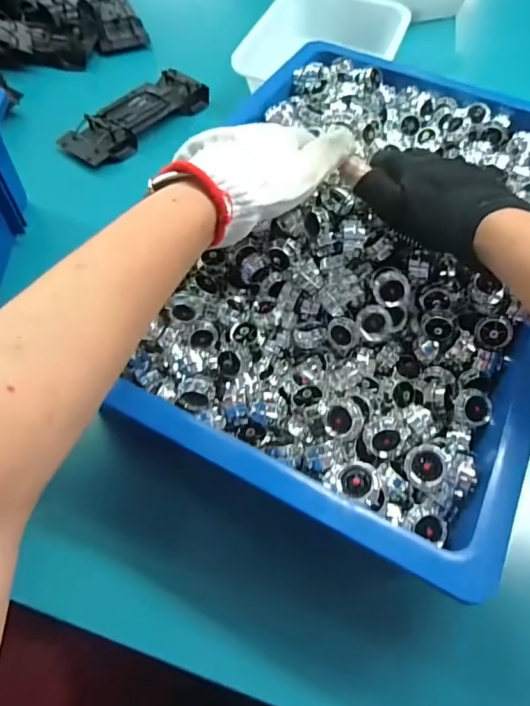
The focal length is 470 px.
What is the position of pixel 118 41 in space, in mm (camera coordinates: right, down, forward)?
(-225, -482, 731)

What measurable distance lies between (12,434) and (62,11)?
2.667ft

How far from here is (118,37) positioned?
2.399 feet

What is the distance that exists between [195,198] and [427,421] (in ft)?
0.63

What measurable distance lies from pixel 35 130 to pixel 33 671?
651 mm

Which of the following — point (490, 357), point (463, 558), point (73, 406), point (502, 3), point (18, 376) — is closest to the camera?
point (18, 376)

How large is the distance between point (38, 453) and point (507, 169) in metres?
0.43

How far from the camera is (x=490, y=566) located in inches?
8.82

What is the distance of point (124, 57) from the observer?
734 mm

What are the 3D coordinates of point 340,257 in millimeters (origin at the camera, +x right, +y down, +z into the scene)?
(58, -72, 350)

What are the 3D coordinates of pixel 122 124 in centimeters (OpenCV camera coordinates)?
(-17.6, -28.4, 58.8)

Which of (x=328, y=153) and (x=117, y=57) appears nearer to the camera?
(x=328, y=153)

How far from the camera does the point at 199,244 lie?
0.25 m

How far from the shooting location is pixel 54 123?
0.67 metres

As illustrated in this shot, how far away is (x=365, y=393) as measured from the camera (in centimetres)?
29.5

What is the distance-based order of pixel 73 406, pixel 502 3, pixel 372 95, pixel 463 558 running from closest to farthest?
pixel 73 406
pixel 463 558
pixel 372 95
pixel 502 3

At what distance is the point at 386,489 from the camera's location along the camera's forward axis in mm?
271

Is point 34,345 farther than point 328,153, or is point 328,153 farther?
point 328,153

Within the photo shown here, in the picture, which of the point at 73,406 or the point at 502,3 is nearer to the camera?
the point at 73,406

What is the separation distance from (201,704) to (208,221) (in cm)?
71.4

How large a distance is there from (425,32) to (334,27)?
209 mm

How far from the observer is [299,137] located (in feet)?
1.08

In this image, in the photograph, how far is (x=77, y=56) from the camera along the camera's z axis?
0.70 m
